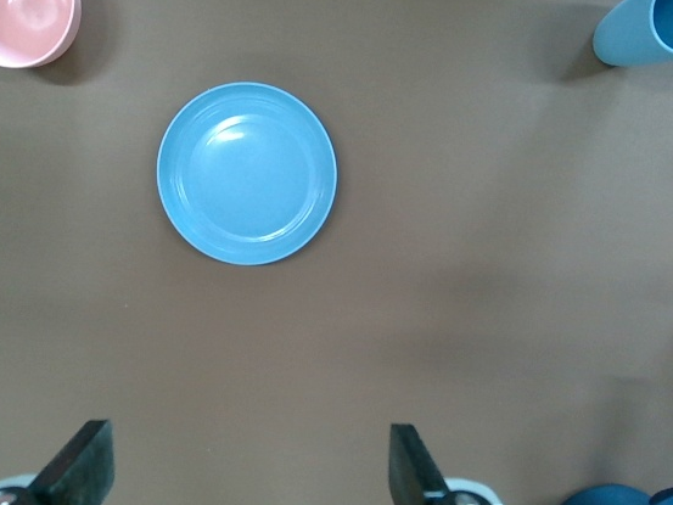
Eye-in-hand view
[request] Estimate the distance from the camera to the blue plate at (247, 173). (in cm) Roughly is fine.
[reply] approx. 53 cm
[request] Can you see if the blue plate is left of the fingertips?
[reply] yes
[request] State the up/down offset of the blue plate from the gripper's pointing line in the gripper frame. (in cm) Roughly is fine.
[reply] up 12 cm
